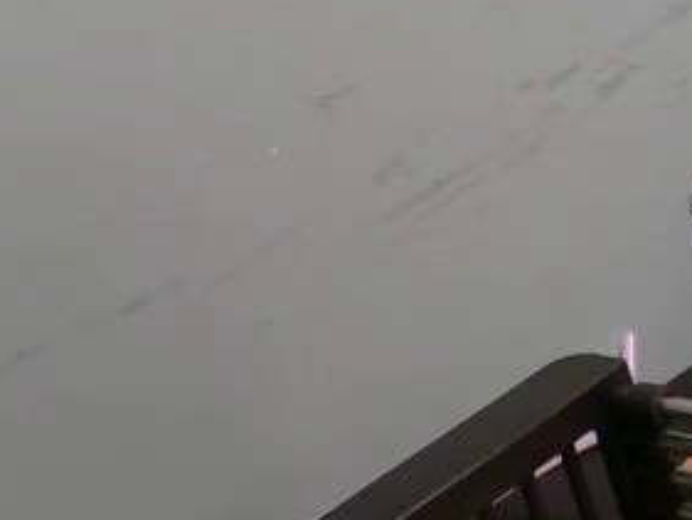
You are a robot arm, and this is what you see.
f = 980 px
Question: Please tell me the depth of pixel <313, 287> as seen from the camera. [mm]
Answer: about 451 mm

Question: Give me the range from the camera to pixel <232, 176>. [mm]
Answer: about 420 mm

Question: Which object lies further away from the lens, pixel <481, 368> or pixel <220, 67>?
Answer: pixel <481, 368>

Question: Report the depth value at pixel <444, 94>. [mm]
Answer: about 477 mm

